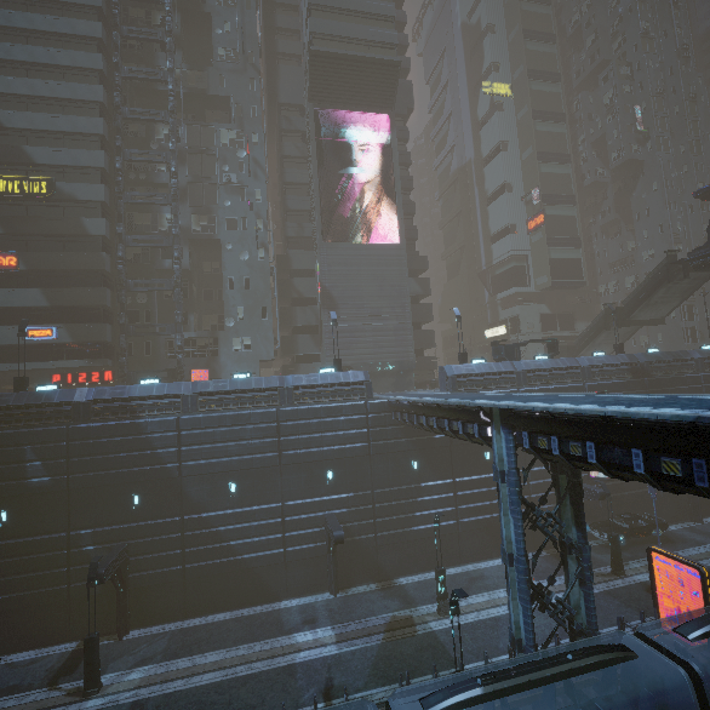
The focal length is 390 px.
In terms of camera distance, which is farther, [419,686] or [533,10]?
[533,10]

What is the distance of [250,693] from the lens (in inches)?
675

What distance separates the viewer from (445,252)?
72.3 meters

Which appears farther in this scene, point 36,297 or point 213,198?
point 213,198

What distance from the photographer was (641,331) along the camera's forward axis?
5952 centimetres

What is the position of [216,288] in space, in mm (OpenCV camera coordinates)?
(-14869, -7087, 41616)

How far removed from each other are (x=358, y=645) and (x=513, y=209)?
176 ft

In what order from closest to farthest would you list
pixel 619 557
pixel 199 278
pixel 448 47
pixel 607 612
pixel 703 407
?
pixel 703 407 < pixel 607 612 < pixel 619 557 < pixel 199 278 < pixel 448 47

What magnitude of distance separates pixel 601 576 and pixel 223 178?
146ft

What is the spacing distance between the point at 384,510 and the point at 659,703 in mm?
16495

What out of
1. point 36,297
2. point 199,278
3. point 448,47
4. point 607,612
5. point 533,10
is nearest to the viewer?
point 607,612

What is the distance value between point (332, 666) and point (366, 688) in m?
2.14

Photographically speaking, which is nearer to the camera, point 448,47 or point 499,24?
point 499,24

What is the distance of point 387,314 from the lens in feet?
129

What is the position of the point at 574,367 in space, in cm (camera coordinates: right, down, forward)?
(1776, 103, 3123)

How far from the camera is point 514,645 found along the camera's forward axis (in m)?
14.3

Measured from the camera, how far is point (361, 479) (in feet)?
86.3

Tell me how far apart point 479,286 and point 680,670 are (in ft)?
183

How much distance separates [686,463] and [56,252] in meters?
40.8

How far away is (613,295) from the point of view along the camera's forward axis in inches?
2411

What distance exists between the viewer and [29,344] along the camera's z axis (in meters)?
31.1

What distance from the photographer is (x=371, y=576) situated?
84.9ft

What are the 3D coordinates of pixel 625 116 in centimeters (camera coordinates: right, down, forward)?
(3867, -3396, 5485)
